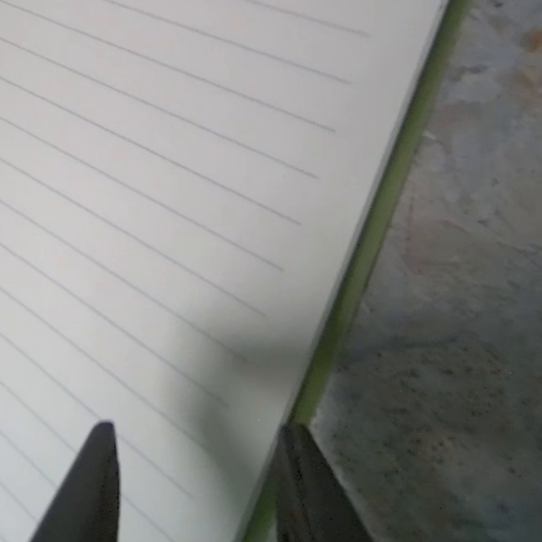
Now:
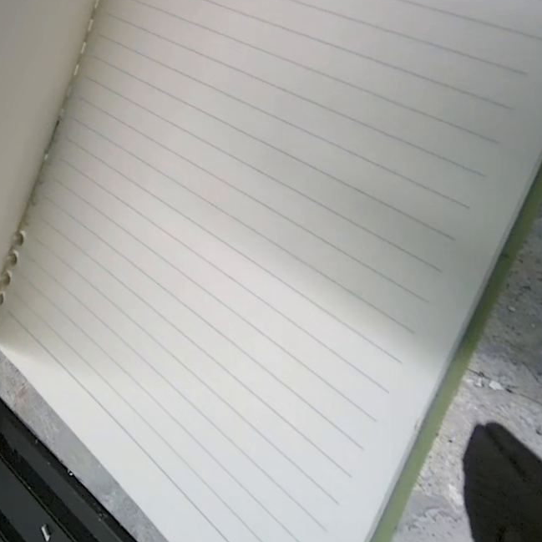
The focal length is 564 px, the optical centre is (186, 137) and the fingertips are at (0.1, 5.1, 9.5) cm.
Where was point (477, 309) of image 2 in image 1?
[257, 506]
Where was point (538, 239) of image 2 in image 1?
[335, 403]
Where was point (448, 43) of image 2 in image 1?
[228, 129]
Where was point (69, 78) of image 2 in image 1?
out of view
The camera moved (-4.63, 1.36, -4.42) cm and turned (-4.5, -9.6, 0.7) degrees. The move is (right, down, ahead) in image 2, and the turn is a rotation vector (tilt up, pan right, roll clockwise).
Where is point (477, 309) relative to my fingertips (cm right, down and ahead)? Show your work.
In image 1: (257, 506)
Lens distortion: small
Without the rotation = (257, 506) rotated by (4.5, 9.6, -0.7) degrees = (355, 456)
Parallax in y = 456 − 309 = 147 px
Pixels from centre = 456 − 137 = 319 px
Depth = (focal length × move down − pixels from centre × move ahead) ÷ parallax = (564 × 1.36 − 319 × (-4.42)) ÷ 147 = (767.04 − (-1409.98)) ÷ 147 = 2177.02 ÷ 147 = 14.8 cm
Right of the camera ≈ 7.6 cm
Down from the camera ≈ 4.2 cm
From the fingertips = (right, down, depth) − fingertips = (7.6, 4.2, 14.8) − (0.1, 5.1, 9.5) = (7.5, -0.9, 5.3) cm
Between the fingers? no
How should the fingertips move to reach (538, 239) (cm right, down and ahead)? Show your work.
In image 1: (335, 403)
Lens distortion: small
Without the rotation = (335, 403) rotated by (4.5, 9.6, -0.7) degrees = (438, 362)
Parallax in y = 362 − 239 = 123 px
Pixels from centre = 362 − 137 = 225 px
Depth = (focal length × move down − pixels from centre × move ahead) ÷ parallax = (564 × 1.36 − 225 × (-4.42)) ÷ 123 = (767.04 − (-994.5)) ÷ 123 = 1761.54 ÷ 123 = 14.3 cm
Right of the camera ≈ 8.9 cm
Down from the camera ≈ 2.4 cm
From the fingertips = (right, down, depth) − fingertips = (8.9, 2.4, 14.3) − (0.1, 5.1, 9.5) = (8.8, -2.7, 4.8) cm
Between the fingers? no
